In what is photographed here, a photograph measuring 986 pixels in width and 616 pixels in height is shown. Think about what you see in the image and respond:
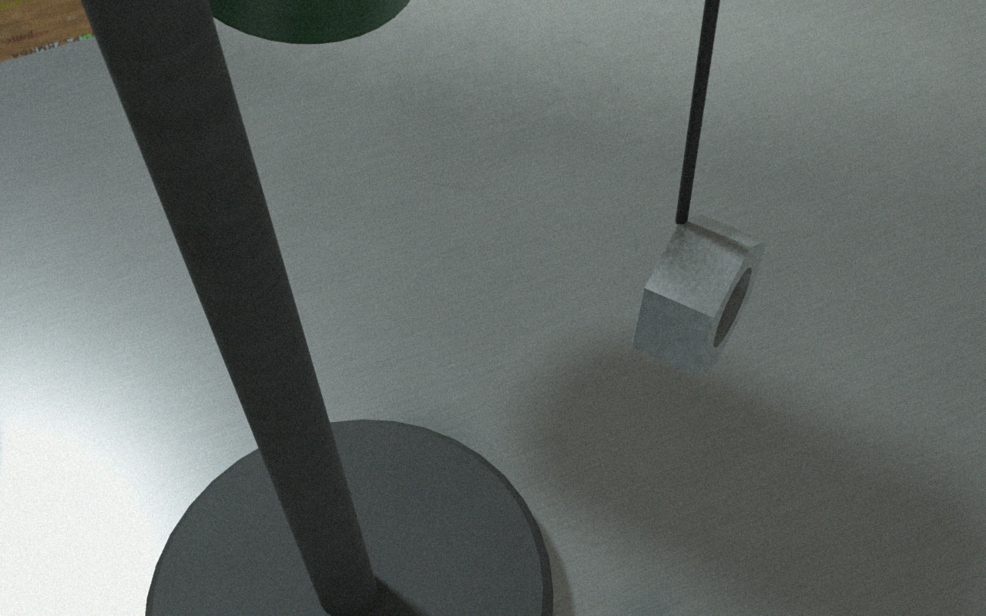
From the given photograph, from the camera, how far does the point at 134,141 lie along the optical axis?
46.4 cm

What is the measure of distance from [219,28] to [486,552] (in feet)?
0.912

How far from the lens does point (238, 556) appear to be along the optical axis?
34.1 centimetres

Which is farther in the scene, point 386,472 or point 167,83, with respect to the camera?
point 386,472

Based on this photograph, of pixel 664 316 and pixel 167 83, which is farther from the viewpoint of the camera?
pixel 664 316

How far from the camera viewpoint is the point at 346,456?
1.178 feet

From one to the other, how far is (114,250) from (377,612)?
0.599 ft

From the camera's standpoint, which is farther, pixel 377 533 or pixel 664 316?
pixel 377 533

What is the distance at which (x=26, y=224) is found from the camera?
440mm

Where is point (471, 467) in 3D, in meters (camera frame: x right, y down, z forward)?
(-0.007, 0.049, 0.355)

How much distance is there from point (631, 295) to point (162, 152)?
252 mm

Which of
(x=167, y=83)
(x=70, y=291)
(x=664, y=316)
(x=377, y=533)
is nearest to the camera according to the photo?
(x=167, y=83)

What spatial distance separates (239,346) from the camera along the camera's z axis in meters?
0.220

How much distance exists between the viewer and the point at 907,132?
17.77 inches

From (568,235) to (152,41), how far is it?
27.6 centimetres

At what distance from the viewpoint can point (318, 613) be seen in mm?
329

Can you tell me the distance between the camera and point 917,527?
0.353 meters

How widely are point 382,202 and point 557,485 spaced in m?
0.135

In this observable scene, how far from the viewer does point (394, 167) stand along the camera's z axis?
45.0 cm

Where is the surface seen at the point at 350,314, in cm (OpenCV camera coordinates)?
(-5.0, 0.2, 40.9)

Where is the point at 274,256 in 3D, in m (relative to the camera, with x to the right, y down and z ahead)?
(-0.039, -0.009, 0.209)

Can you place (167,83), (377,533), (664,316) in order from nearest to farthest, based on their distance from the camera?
(167,83)
(664,316)
(377,533)

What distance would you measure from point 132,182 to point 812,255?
258 mm
